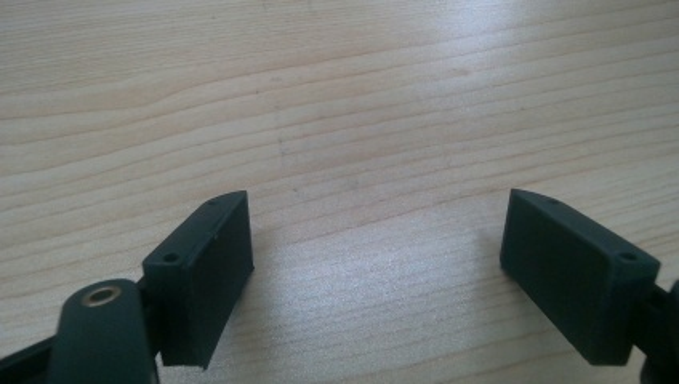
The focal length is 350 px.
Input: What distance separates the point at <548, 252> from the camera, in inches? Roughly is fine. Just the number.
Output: 3
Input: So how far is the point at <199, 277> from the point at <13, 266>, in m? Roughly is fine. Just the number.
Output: 0.09
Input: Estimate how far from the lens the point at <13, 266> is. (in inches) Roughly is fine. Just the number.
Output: 4
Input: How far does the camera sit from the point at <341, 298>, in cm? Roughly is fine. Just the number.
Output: 10
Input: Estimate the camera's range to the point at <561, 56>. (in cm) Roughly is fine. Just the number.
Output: 15
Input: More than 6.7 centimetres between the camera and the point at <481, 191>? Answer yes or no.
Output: yes
